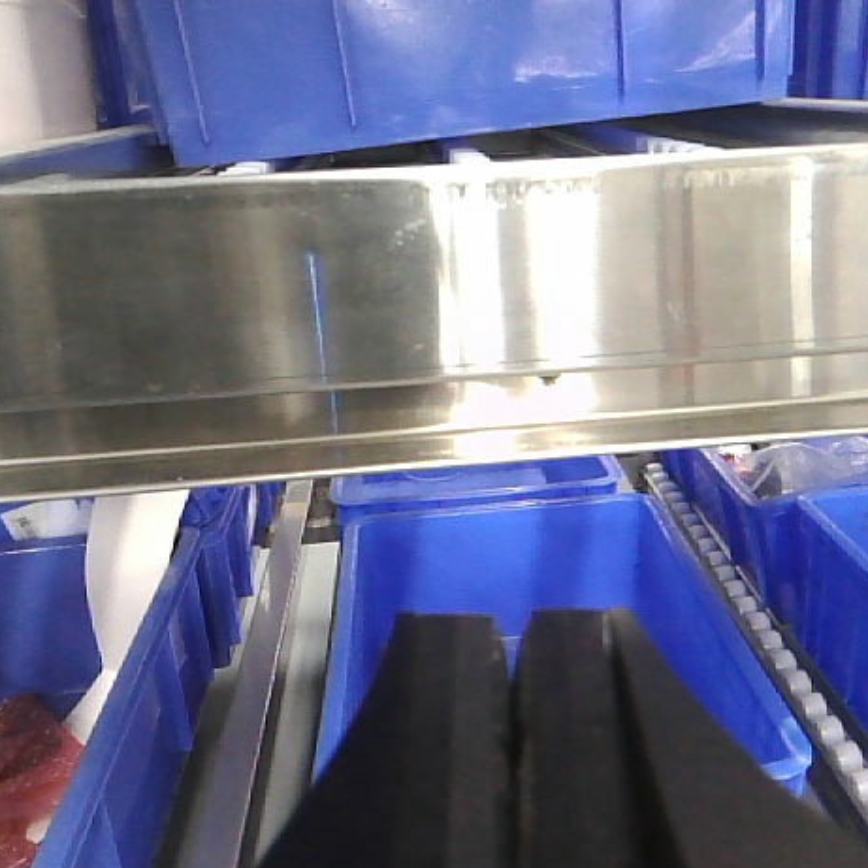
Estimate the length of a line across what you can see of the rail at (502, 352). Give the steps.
Actual size ≈ 9.5 cm
Edge pixels: (489, 170), (510, 455)
Apparent size = sqrt((510 - 489)^2 + (455 - 170)^2) = 286 px
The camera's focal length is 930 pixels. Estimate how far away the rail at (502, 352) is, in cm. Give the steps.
Depth = focal length * actual size / apparent size = 930 * 9.5 / 286 = 30.9 cm
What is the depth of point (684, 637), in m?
0.899
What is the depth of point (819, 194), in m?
0.293
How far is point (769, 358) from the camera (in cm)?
31.5
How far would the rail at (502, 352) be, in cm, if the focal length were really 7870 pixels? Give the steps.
Depth = focal length * actual size / apparent size = 7870 * 9.5 / 286 = 261.4 cm
